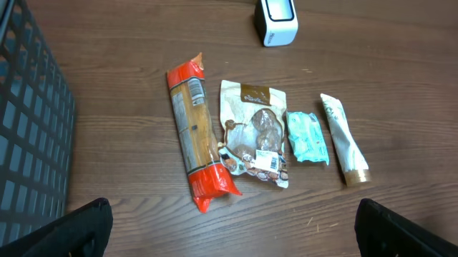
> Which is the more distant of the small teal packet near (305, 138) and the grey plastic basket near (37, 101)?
the small teal packet
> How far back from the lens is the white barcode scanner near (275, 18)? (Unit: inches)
~22.2 in
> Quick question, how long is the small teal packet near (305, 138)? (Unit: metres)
~0.113 m
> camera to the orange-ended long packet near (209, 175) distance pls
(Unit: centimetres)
~38.9 cm
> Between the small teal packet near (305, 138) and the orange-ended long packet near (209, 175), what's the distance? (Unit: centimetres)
~22.6 cm
